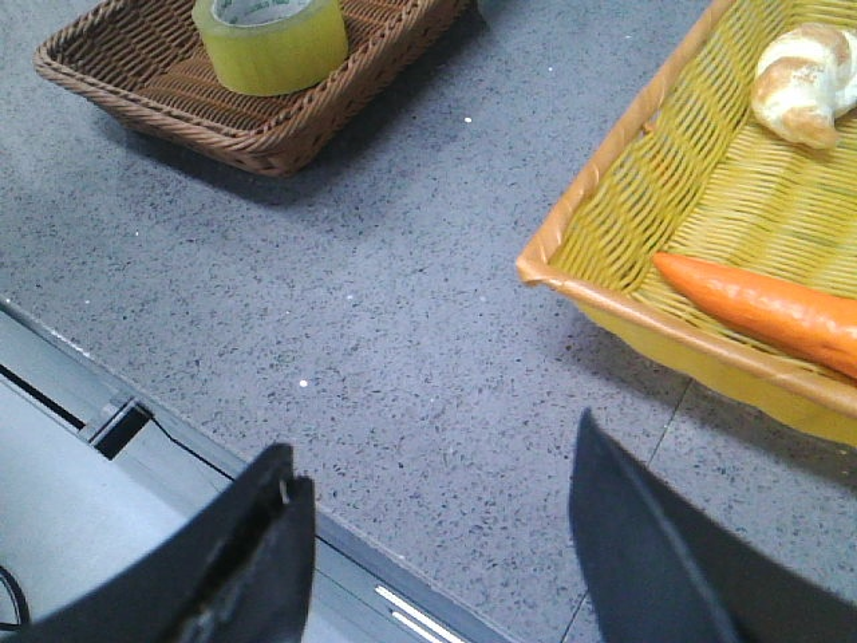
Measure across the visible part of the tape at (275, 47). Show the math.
Actual size ≈ 10.6 cm
Opposite edges: (205, 48), (347, 48)
Apparent size = 347 - 205 = 142 px
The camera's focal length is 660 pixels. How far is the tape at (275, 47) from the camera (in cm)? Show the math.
Distance = focal length · actual size / apparent size = 660 · 10.6 / 142 = 49.3 cm
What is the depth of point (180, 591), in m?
0.071
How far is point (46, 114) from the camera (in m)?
0.557
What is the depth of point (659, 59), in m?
0.509
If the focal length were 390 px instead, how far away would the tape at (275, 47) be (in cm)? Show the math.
Distance = focal length · actual size / apparent size = 390 · 10.6 / 142 = 29.1 cm
